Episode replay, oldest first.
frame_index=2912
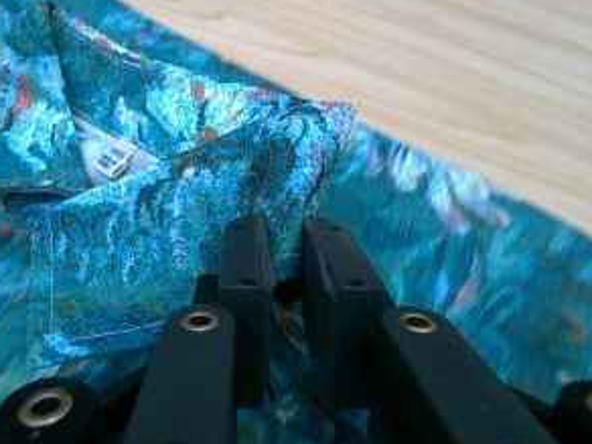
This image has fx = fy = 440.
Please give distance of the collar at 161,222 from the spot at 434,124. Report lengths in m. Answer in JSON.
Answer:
{"result_m": 0.165}
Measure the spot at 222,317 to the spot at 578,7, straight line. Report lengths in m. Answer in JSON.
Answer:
{"result_m": 0.344}
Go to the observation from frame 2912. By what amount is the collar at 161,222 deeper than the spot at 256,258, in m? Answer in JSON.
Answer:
{"result_m": 0.023}
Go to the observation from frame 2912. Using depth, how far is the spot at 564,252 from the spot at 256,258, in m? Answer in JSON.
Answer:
{"result_m": 0.161}
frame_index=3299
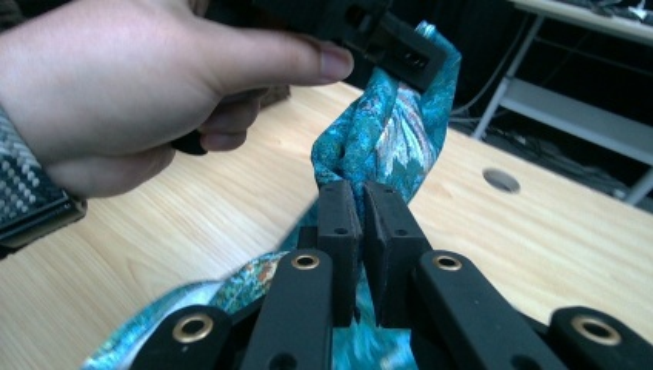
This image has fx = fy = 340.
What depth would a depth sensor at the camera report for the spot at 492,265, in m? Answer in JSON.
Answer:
{"result_m": 0.324}
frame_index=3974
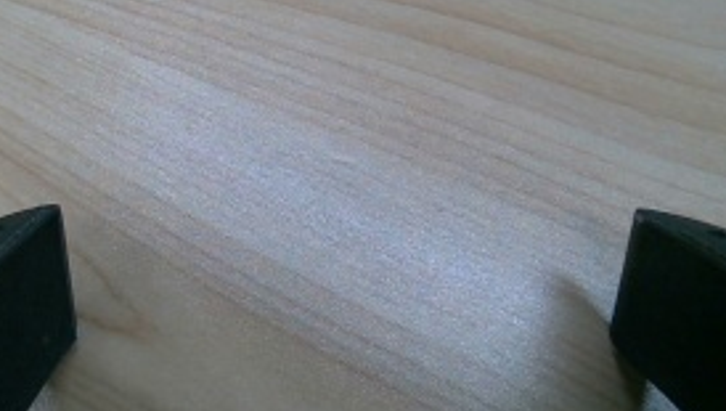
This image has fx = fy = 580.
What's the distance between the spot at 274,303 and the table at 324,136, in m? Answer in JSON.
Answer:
{"result_m": 0.035}
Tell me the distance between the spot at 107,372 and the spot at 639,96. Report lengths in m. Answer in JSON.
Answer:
{"result_m": 0.116}
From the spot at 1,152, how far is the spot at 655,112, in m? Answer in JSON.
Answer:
{"result_m": 0.131}
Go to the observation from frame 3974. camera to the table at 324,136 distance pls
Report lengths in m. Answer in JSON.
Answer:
{"result_m": 0.114}
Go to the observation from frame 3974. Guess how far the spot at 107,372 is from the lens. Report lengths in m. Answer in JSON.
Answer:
{"result_m": 0.090}
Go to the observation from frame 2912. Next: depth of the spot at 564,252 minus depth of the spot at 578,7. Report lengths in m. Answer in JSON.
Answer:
{"result_m": -0.114}
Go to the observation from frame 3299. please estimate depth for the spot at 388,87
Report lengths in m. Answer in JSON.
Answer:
{"result_m": 0.157}
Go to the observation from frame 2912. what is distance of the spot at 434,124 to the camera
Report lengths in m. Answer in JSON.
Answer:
{"result_m": 0.229}
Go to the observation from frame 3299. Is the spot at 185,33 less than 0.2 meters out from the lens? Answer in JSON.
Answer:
{"result": true}
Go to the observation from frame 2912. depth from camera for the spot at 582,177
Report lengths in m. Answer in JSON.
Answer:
{"result_m": 0.221}
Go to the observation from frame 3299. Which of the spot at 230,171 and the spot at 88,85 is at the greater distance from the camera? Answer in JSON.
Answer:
{"result": "spot at 230,171"}
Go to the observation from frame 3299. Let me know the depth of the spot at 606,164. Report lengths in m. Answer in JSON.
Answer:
{"result_m": 1.773}
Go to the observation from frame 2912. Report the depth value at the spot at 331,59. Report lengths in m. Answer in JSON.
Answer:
{"result_m": 0.247}
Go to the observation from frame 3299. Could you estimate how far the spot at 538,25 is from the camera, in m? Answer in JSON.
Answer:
{"result_m": 1.442}
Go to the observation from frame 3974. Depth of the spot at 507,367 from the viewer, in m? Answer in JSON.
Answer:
{"result_m": 0.099}
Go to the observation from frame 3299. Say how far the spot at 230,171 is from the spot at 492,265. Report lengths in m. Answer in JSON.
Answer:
{"result_m": 0.286}
